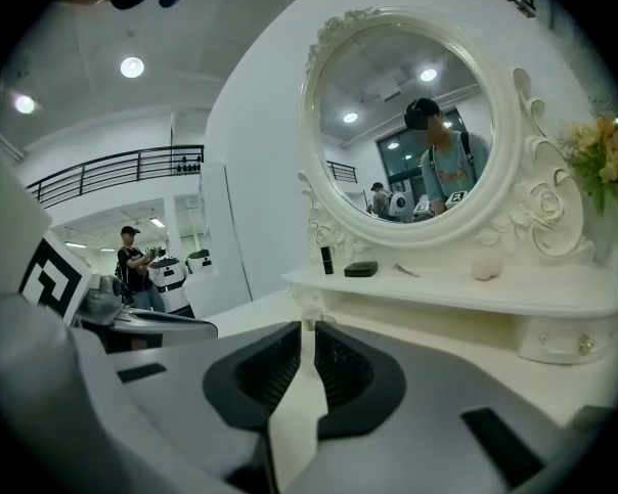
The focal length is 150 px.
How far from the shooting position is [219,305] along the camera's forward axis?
4.455ft

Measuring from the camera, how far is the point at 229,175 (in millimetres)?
1288

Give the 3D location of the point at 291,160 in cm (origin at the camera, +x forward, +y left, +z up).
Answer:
(55.4, 6.8, 34.1)

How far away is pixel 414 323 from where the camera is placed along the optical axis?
253 mm

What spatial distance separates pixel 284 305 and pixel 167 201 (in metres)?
3.618

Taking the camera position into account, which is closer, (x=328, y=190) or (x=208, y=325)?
(x=208, y=325)

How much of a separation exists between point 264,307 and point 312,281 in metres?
0.227

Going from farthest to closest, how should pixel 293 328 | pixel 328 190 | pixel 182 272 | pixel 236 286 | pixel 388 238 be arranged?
pixel 182 272 → pixel 236 286 → pixel 328 190 → pixel 388 238 → pixel 293 328

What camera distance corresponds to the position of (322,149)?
43.7 cm

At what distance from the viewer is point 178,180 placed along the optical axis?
2511 mm

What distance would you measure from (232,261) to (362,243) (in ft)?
4.623

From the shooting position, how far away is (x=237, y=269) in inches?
58.31

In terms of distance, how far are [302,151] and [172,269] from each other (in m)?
2.737

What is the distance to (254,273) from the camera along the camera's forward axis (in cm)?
127.0

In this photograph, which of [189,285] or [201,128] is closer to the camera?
[189,285]

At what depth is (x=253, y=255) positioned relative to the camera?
117.9 cm

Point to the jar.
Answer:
(309,310)

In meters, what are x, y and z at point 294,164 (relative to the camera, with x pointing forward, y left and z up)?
(0.541, 0.055, 0.315)
